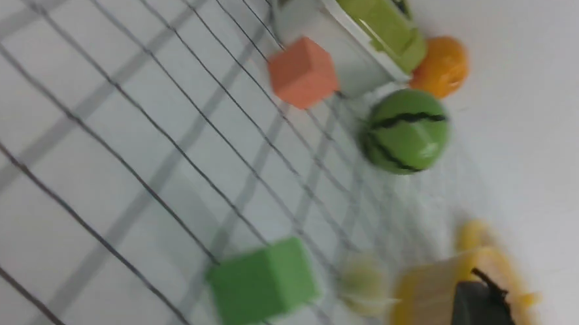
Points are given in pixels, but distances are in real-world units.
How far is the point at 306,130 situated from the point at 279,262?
7.48 inches

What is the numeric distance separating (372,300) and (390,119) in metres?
0.183

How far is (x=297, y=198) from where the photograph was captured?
386mm

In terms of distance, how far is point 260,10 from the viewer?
1.703ft

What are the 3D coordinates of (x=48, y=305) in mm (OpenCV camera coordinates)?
(-86, 51, 216)

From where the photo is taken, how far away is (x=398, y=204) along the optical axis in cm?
51.2

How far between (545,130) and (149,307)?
0.717m

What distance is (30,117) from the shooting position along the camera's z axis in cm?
26.2

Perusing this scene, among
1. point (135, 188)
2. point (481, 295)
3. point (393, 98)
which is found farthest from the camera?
point (393, 98)

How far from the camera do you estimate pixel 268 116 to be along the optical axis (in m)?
0.417

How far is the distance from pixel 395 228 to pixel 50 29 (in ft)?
0.965

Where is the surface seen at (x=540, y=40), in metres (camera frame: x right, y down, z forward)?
(0.328, -0.159, 0.761)

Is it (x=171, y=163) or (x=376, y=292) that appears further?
(x=376, y=292)

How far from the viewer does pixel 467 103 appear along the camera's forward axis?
823 millimetres

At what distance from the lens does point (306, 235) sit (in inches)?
14.56

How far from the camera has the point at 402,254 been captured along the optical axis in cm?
46.5

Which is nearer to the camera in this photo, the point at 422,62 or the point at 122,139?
the point at 122,139

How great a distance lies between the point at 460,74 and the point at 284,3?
31.5cm

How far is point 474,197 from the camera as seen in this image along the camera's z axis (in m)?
0.706

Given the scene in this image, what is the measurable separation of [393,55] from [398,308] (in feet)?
0.668

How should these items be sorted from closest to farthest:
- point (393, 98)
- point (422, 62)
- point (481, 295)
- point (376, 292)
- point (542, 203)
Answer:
1. point (481, 295)
2. point (376, 292)
3. point (393, 98)
4. point (422, 62)
5. point (542, 203)

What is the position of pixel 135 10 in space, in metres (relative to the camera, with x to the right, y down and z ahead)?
(-0.095, -0.095, 0.376)

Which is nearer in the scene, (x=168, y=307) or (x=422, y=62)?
(x=168, y=307)
